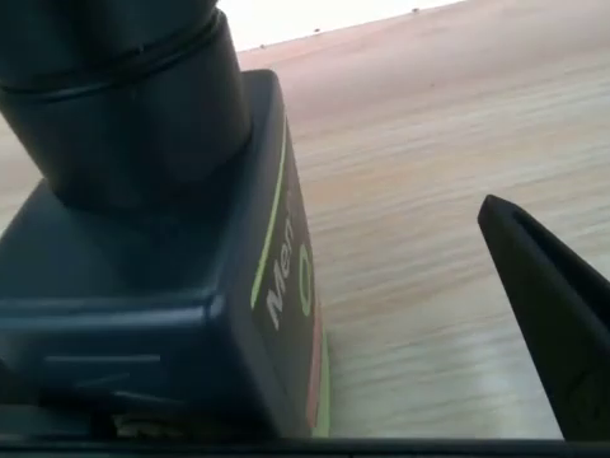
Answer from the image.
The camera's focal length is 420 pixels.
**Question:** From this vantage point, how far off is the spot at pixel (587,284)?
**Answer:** 8.7 cm

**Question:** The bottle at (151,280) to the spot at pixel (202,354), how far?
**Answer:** 1.0 cm

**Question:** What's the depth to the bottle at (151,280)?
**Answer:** 4.6 cm

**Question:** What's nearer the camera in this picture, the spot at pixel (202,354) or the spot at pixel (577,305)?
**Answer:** The spot at pixel (202,354)

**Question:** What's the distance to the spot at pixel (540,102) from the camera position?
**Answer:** 24.2 cm

